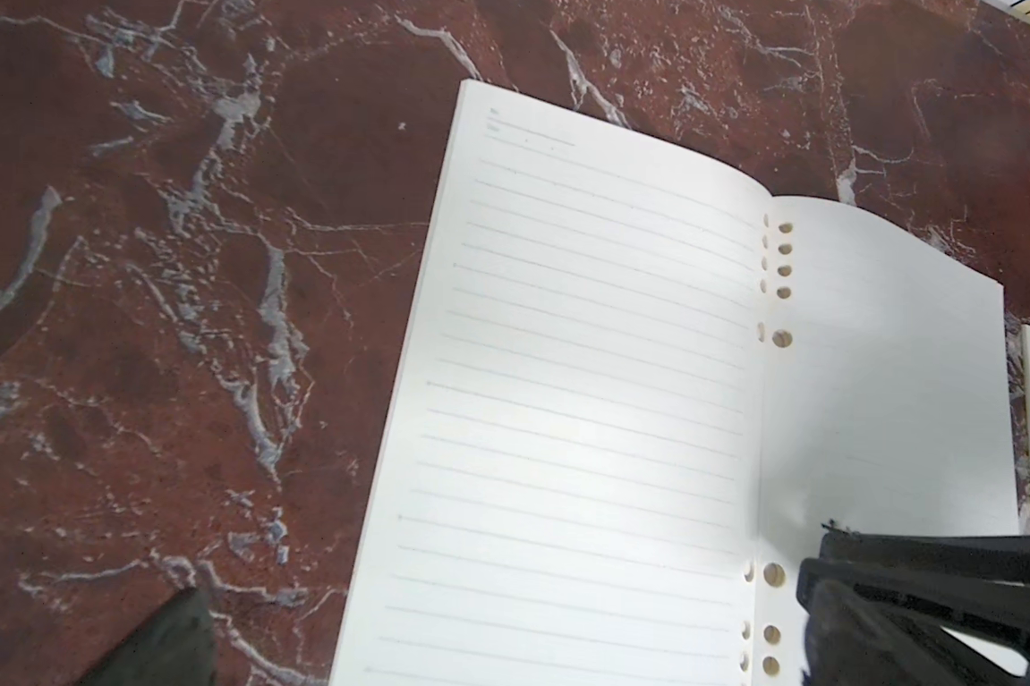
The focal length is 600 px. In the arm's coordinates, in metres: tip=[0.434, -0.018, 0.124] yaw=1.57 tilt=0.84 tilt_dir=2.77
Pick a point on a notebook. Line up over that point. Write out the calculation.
Notebook: at (698, 369)
Going straight down, the gripper lands at: (384, 538)
Offset right in the picture ≈ 0.122 m
Offset up in the picture ≈ 0.054 m
Picture right, in the arm's axes = (cos(yaw), sin(yaw)) = (cos(1.57), sin(1.57)) = (0.001, 1.000)
Picture up, in the arm's axes = (-sin(yaw), cos(yaw)) = (-1.000, 0.001)
Move = offset right * picture right + offset up * picture up = 0.122 * (0.001, 1.000) + 0.054 * (-1.000, 0.001) = (-0.054, 0.122) m
Target = tip + move = (0.434, -0.018) + (-0.054, 0.122) = (0.380, 0.104) m
Length of the move = sqrt((-0.054)^2 + 0.122^2) = 0.133 m
Lined up already (within 0.02 m)? 0.133 >= 0.02, so no
